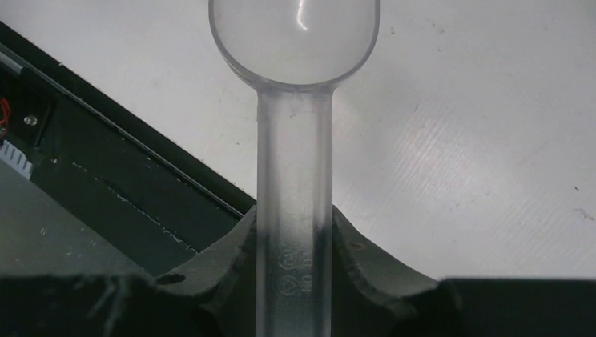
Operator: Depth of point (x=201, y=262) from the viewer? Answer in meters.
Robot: Depth: 0.085 m.
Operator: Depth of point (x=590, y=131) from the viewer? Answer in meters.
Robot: Depth: 0.292 m.
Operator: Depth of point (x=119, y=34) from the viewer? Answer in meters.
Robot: Depth: 0.387 m.
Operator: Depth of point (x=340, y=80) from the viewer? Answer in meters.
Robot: Depth: 0.114 m.
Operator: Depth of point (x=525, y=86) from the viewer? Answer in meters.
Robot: Depth: 0.299 m.
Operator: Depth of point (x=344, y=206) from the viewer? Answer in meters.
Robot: Depth: 0.353 m.
